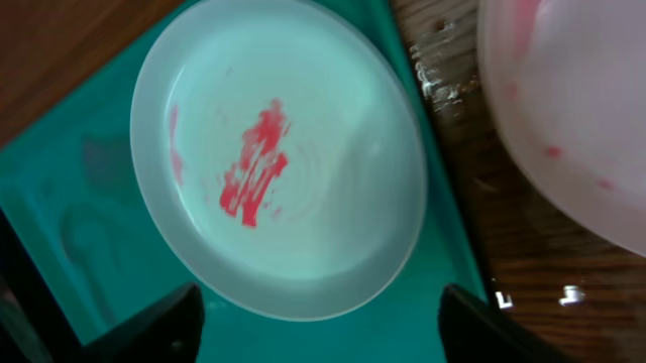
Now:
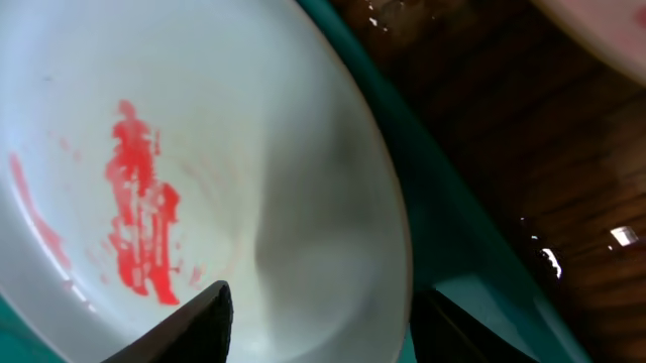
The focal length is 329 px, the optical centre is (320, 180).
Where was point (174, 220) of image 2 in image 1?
[278, 175]
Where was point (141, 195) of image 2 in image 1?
[262, 154]
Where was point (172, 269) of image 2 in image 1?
[261, 204]
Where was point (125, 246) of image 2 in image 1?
[234, 182]
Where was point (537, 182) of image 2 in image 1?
[490, 210]
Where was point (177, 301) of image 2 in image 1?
[255, 225]
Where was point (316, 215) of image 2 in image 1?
[370, 196]
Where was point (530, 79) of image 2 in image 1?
[500, 160]
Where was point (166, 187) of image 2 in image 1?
[281, 154]
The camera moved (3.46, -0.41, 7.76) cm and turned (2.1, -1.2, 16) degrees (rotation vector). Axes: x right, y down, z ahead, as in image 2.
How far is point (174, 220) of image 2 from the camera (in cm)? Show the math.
In image 1: (278, 175)
Lens distortion: small
Corrected for the turn = (278, 175) rotated by (-2.1, 1.2, -16) degrees = (287, 198)
Parallax in x = 287 - 174 = 113 px
Pixels from centre = 287 - 320 = -33 px
Depth = (focal length · move right - pixels from centre · move ahead) / parallax = (329 · 3.46 - (-33) · 7.76) / 113 = (1138.34 - (-256.08)) / 113 = 1394.42 / 113 = 12.3 cm
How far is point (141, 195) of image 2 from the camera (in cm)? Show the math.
In image 1: (262, 154)
Lens distortion: small
Corrected for the turn = (262, 154) rotated by (-2.1, 1.2, -16) degrees = (266, 182)
Parallax in x = 266 - 141 = 125 px
Pixels from centre = 266 - 320 = -54 px
Depth = (focal length · move right - pixels from centre · move ahead) / parallax = (329 · 3.46 - (-54) · 7.76) / 125 = (1138.34 - (-419.04)) / 125 = 1557.38 / 125 = 12.5 cm
